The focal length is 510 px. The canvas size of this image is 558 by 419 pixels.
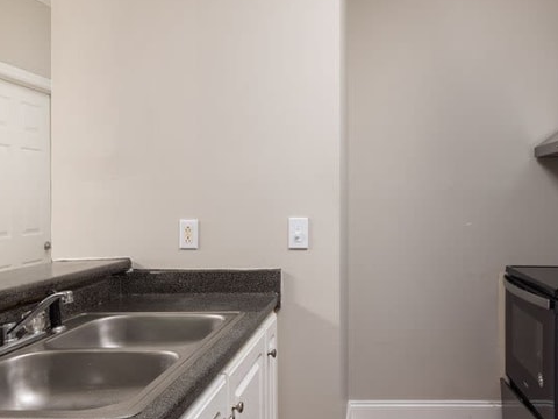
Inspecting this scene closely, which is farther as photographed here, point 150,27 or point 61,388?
point 150,27

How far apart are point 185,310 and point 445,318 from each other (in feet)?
5.16

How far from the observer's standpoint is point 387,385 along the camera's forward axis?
2736 millimetres

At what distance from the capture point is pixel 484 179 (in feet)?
8.65

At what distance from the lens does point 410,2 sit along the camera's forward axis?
2.70 metres

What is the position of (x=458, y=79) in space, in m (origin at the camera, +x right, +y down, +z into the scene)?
(0.99, -0.72, 2.67)

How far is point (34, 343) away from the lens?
1446 mm

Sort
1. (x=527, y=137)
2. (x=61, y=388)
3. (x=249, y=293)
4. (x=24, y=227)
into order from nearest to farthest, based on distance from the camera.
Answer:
(x=61, y=388) → (x=249, y=293) → (x=527, y=137) → (x=24, y=227)

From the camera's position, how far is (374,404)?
108 inches

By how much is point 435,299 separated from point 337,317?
39.2 inches

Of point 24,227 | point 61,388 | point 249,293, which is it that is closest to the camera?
point 61,388

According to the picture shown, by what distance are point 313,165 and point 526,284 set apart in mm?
1202

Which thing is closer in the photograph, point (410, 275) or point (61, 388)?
point (61, 388)

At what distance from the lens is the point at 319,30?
1.90 meters

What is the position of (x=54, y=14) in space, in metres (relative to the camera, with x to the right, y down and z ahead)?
(-0.82, -0.73, 2.05)

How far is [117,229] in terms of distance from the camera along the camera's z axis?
204 centimetres

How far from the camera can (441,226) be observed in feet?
8.82

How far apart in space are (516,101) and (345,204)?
3.66 feet

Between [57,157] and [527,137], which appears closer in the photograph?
[57,157]

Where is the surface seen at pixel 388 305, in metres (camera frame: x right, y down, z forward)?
(0.62, 0.53, 2.74)

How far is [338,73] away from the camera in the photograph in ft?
6.28

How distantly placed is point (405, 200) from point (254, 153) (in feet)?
3.65

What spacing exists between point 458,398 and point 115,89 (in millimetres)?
2280
